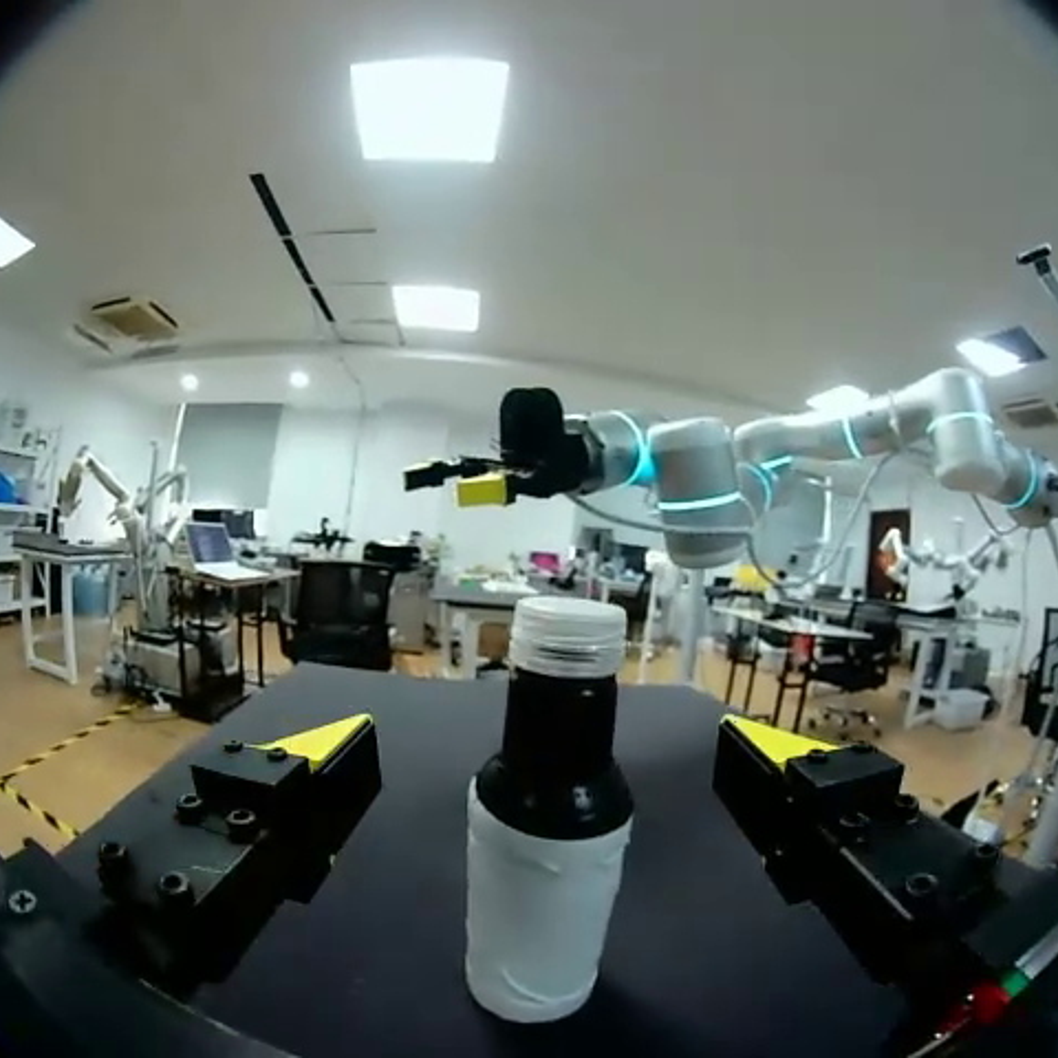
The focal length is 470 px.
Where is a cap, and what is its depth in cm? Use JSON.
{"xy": [563, 638], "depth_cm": 14.4}
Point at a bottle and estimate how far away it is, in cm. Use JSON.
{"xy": [549, 803], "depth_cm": 13.7}
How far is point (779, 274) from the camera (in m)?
1.971
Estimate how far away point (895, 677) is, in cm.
378.6
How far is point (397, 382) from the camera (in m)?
3.957
